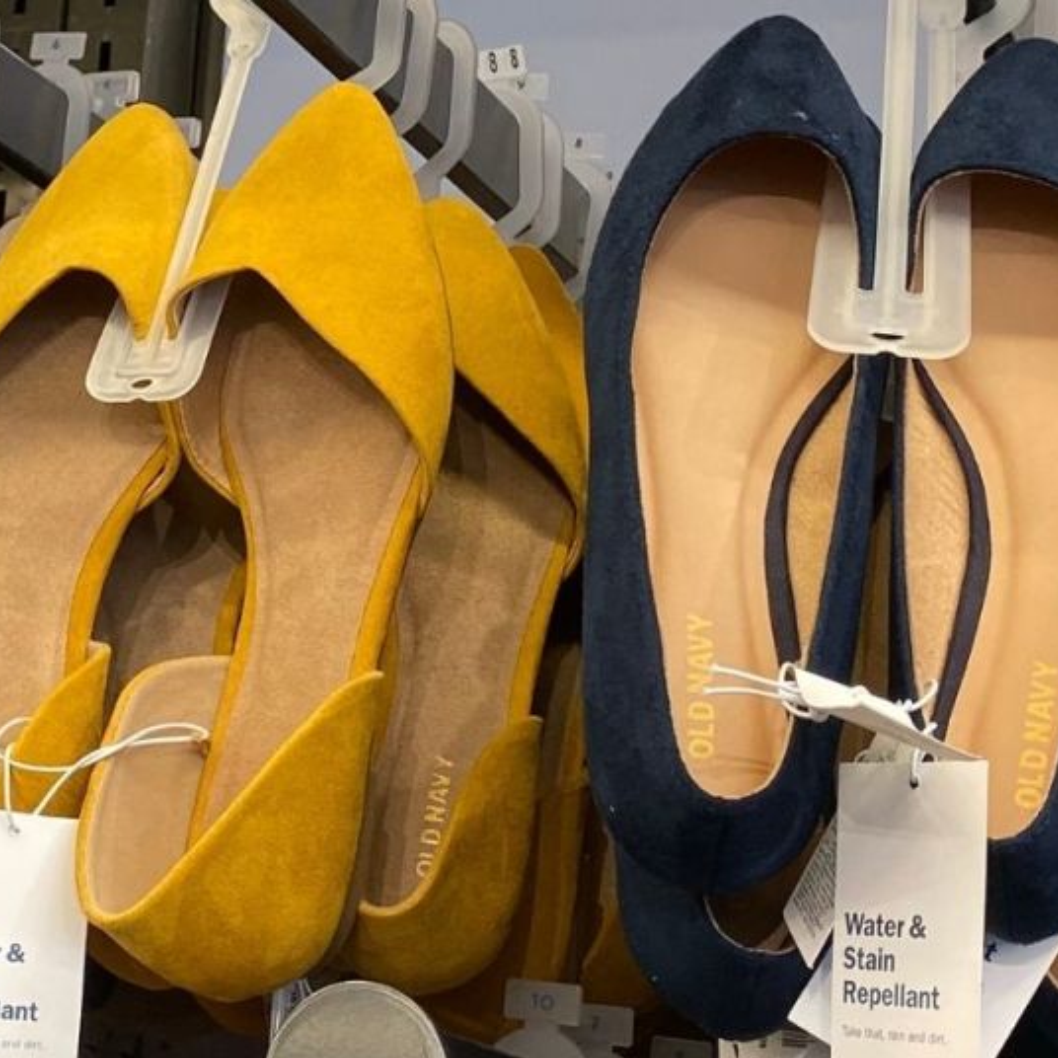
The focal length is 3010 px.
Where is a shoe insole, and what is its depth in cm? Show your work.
Position in the image: (725, 435)
Endpoints: (711, 794), (743, 145)
Size in pixels = sqrt((743 - 711)**2 + (794 - 145)**2) = 650 px
Real size ~ 18.1 cm
Distance = focal length * real size / size in pixels = 3010 * 18.1 / 650 = 83.8 cm
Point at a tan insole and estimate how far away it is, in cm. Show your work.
Position in the image: (1029, 474)
Endpoints: (999, 831), (1047, 188)
Size in pixels = sqrt((1047 - 999)**2 + (831 - 188)**2) = 645 px
Real size ~ 17.2 cm
Distance = focal length * real size / size in pixels = 3010 * 17.2 / 645 = 80.3 cm
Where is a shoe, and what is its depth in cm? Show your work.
Position in the image: (306, 571)
Endpoints: (208, 991), (370, 93)
Size in pixels = sqrt((370 - 208)**2 + (991 - 93)**2) = 912 px
Real size ~ 26.1 cm
Distance = focal length * real size / size in pixels = 3010 * 26.1 / 912 = 86.1 cm
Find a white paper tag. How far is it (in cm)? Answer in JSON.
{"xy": [908, 910], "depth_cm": 72.4}
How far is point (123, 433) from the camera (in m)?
0.907
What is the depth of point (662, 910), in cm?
77.9
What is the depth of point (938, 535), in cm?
79.5
